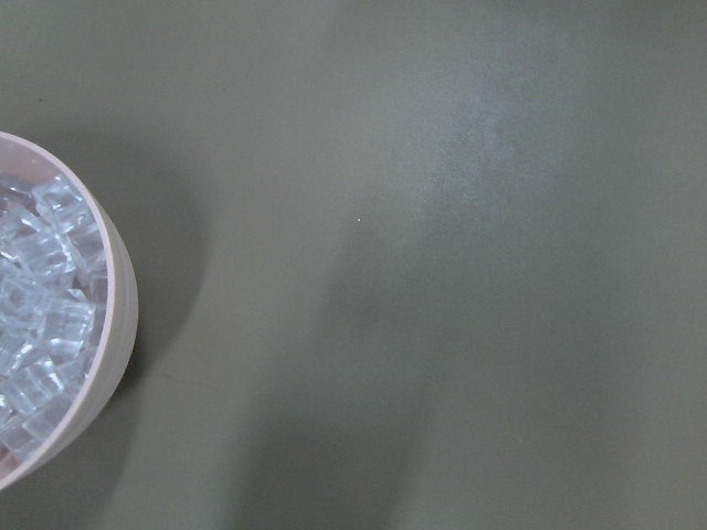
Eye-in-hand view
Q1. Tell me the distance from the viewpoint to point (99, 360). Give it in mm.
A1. Around 246 mm.

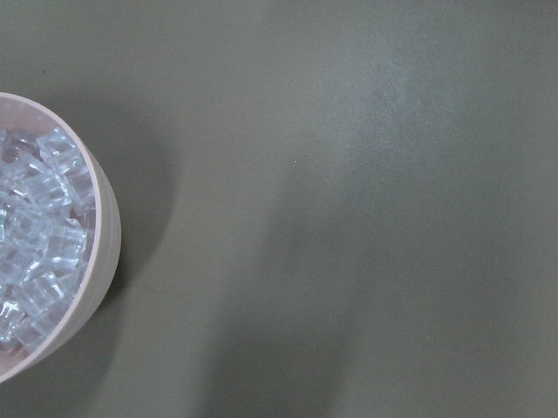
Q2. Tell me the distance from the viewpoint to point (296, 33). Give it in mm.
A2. Around 375 mm.

